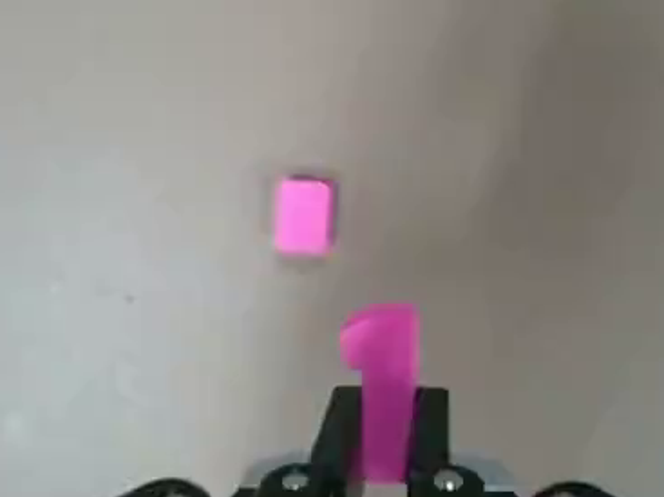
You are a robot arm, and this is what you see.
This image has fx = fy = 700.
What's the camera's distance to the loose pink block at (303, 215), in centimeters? 31.7 cm, roughly.
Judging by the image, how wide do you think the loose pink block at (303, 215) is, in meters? Just about 0.028 m.
